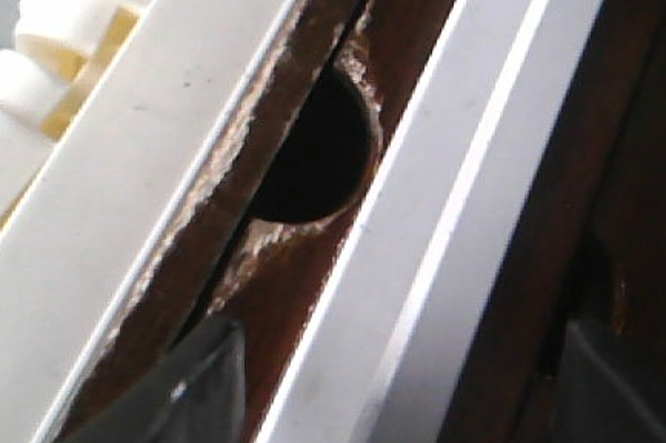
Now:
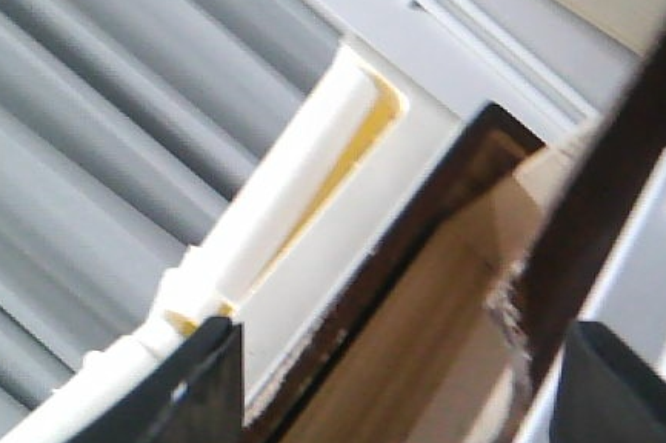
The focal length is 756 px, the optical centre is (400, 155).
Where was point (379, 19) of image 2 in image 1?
out of view
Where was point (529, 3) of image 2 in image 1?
out of view
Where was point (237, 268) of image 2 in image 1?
out of view
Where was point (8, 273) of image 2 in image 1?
out of view
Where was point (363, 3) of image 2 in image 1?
out of view
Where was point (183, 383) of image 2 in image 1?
on the gripper
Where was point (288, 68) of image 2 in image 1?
out of view
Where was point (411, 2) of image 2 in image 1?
out of view
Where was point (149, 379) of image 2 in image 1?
on the gripper
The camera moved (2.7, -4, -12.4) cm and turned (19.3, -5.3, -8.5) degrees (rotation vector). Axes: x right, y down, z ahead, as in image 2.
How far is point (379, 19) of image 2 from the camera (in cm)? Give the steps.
In image 1: out of view, so can't triangulate
Depth ≈ 105.0 cm
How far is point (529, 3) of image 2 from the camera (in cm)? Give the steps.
In image 1: out of view, so can't triangulate
Depth ≈ 118.4 cm
